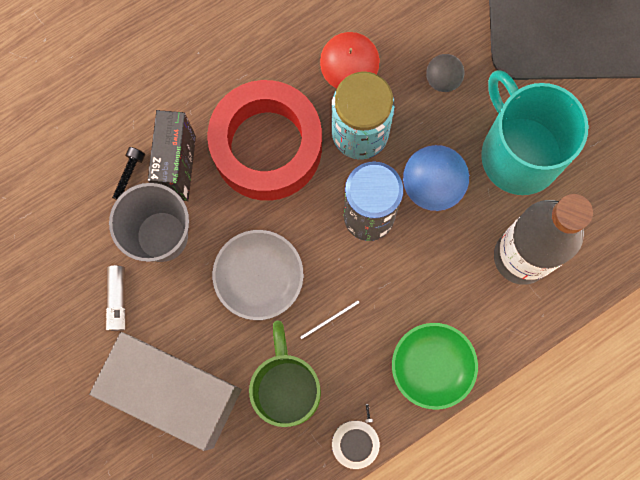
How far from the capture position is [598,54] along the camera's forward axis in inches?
43.37

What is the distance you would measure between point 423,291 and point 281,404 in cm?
18.6

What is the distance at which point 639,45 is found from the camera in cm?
110.3

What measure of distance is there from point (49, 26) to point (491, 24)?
1.562 ft

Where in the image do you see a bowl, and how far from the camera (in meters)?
(434,366), 1.053 meters

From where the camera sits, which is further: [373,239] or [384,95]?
[373,239]

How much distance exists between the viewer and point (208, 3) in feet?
3.69

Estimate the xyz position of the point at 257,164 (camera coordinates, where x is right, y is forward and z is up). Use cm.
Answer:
(-6.6, 109.5, 8.0)

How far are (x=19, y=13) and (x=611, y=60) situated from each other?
638mm

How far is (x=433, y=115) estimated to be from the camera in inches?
43.39

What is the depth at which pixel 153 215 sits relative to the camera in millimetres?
1082

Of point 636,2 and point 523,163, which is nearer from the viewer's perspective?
point 523,163

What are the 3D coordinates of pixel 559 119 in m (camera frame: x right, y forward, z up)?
(0.242, 1.049, 0.122)

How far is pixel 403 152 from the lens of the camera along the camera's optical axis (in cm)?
109.6

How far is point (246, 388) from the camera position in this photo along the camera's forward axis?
3.461 feet

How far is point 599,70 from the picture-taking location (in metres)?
1.10

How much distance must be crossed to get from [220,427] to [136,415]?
0.295ft
